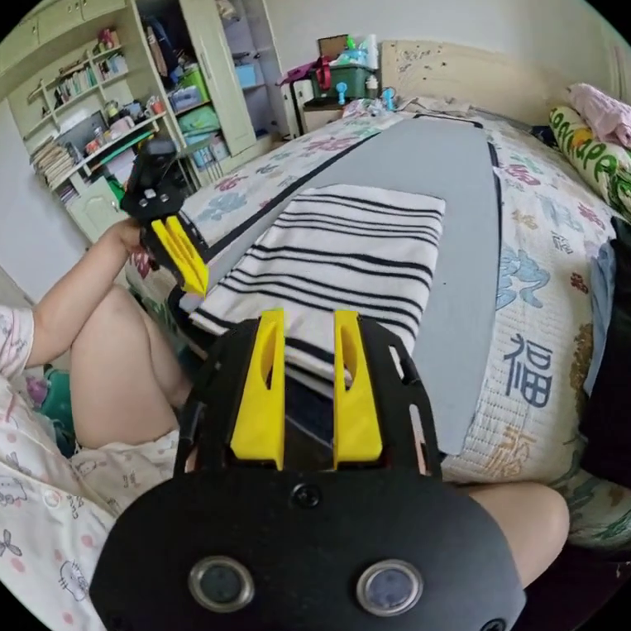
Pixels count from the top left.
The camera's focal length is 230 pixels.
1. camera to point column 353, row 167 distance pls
33.3 inches.
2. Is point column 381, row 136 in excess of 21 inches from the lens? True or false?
True.
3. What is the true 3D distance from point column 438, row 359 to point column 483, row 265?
10.5 inches.
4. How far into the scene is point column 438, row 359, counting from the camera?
13.7 inches.
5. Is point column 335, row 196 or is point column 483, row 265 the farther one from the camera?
Point column 335, row 196.
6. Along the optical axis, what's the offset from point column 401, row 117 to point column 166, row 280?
-35.2 inches.
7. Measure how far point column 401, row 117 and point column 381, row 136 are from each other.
35.6 inches.
